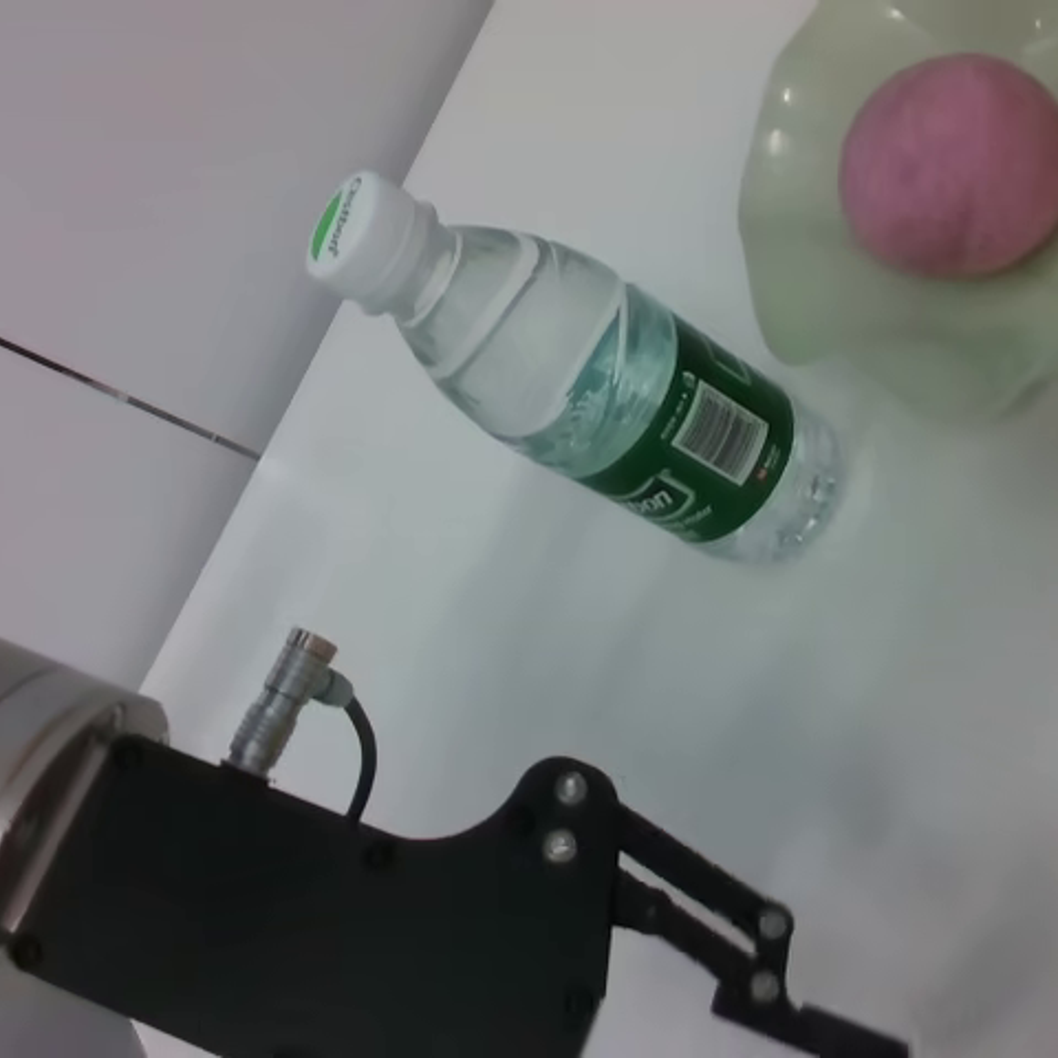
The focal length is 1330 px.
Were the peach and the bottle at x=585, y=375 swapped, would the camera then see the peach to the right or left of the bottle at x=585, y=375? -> Left.
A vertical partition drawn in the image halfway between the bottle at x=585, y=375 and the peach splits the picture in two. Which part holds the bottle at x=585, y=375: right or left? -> Left.
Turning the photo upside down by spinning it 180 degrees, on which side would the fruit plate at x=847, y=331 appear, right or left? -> Left.
